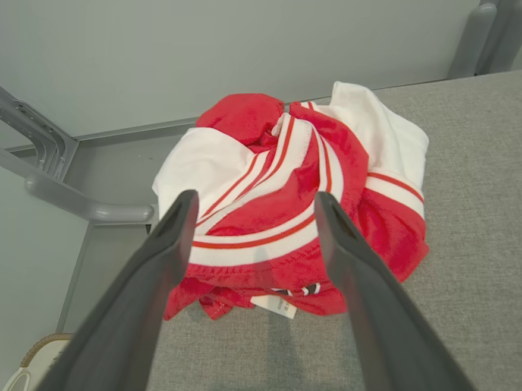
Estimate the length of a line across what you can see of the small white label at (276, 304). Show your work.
Real size ≈ 2.9 cm
Opposite edges: (254, 296), (296, 312)
Apparent size = √((296 − 254)² + (312 − 296)²) = 45 px
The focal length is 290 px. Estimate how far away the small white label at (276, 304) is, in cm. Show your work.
Depth = focal length × real size ÷ apparent size = 290 × 2.9 ÷ 45 = 18.7 cm
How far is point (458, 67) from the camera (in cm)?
52.8
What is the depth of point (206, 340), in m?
0.204
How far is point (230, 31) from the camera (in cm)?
50.8
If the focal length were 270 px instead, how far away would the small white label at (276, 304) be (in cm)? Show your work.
Depth = focal length × real size ÷ apparent size = 270 × 2.9 ÷ 45 = 17.4 cm
